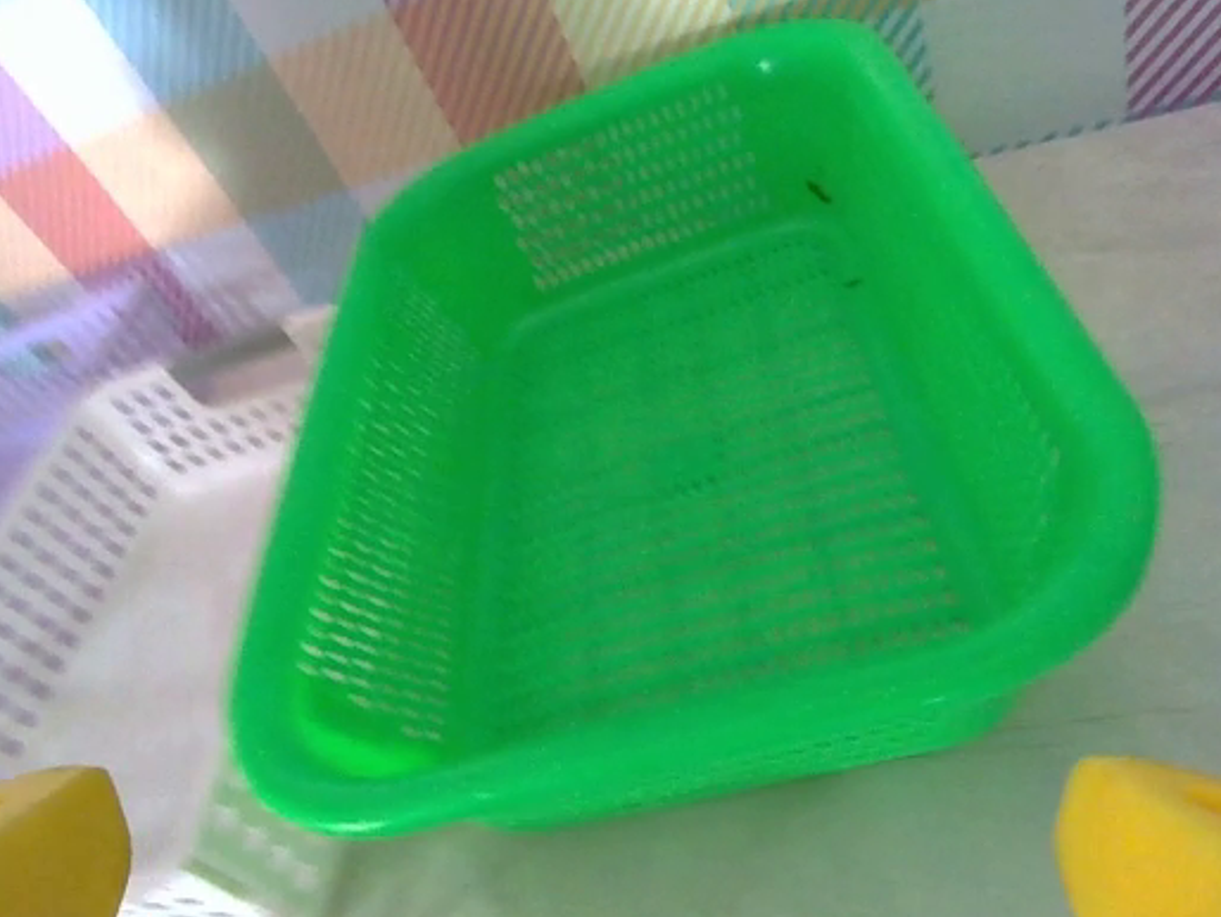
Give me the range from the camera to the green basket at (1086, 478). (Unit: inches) The depth is 8.6in.
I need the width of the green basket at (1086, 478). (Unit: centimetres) Looks like 26.5cm.
